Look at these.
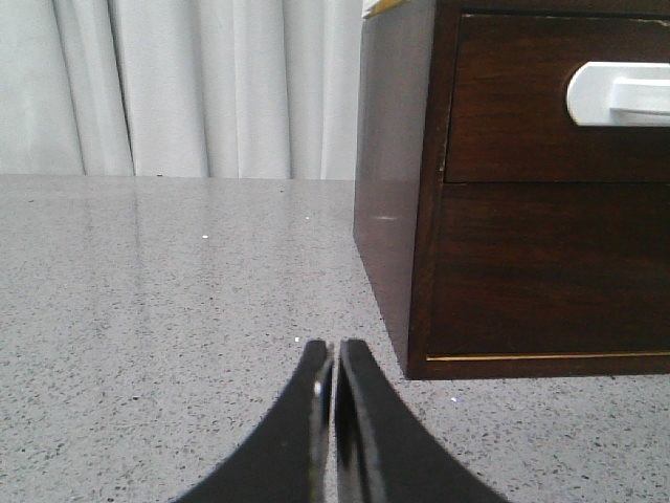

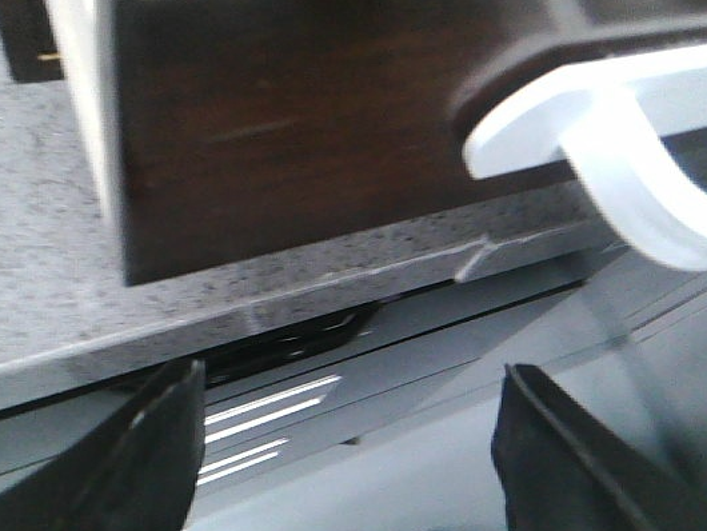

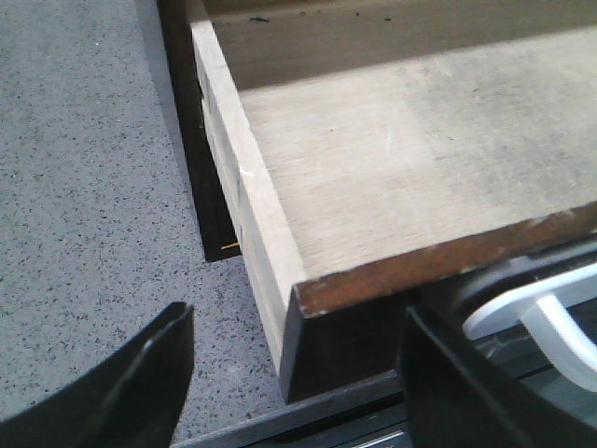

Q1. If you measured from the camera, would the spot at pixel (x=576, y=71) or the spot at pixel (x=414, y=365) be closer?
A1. The spot at pixel (x=414, y=365)

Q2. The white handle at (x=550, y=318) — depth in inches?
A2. About 5.3 inches

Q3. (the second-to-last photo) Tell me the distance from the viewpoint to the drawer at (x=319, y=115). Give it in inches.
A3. About 3.4 inches

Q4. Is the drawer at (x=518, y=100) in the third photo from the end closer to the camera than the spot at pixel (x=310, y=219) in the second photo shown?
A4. No

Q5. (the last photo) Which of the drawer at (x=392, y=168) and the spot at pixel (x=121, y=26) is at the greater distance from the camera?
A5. The spot at pixel (x=121, y=26)

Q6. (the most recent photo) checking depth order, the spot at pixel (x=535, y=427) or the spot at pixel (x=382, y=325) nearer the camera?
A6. The spot at pixel (x=535, y=427)

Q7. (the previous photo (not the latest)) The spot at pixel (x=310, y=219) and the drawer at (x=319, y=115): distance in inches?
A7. About 1.5 inches

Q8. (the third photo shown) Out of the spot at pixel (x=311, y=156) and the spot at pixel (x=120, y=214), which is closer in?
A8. The spot at pixel (x=311, y=156)

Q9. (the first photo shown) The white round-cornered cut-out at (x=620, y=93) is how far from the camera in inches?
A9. About 9.7 inches

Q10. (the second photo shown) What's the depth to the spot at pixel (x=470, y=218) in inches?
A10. About 11.7 inches

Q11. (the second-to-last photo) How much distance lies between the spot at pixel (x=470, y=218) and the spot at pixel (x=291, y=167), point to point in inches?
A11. About 8.3 inches

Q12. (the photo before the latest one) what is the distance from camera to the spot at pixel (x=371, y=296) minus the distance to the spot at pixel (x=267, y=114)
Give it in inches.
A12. About 8.7 inches

